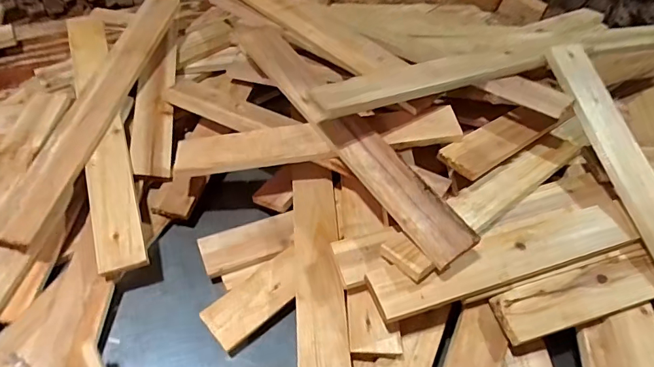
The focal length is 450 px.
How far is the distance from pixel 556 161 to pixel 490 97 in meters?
0.132

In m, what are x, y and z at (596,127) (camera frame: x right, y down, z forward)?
(0.381, -0.079, 0.630)

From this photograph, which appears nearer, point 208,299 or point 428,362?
point 428,362

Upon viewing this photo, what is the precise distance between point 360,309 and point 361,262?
0.057 meters

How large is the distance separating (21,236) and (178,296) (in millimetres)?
207

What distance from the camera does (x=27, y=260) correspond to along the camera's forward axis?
0.582 metres

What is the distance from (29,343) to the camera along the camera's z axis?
0.533 meters

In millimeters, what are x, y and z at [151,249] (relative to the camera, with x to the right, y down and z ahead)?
(-255, 96, 649)

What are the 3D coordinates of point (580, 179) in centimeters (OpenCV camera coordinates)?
(37.0, -0.5, 65.1)

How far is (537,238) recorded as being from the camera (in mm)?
563

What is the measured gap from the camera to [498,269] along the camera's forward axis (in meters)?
0.534

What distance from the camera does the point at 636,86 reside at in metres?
0.855

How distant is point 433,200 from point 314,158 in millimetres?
179

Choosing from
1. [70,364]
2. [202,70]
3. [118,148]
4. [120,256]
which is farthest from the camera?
[202,70]

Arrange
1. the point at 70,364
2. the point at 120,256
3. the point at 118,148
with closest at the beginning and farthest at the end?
the point at 70,364
the point at 120,256
the point at 118,148

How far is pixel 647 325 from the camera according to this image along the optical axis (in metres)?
0.536

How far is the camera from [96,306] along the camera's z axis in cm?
55.6

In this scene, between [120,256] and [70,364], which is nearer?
[70,364]

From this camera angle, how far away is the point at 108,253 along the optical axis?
57.8cm

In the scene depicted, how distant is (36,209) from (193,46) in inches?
16.17

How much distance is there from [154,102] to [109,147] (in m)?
0.120

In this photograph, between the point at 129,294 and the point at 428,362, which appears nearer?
the point at 428,362

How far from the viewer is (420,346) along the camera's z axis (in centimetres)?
53.0
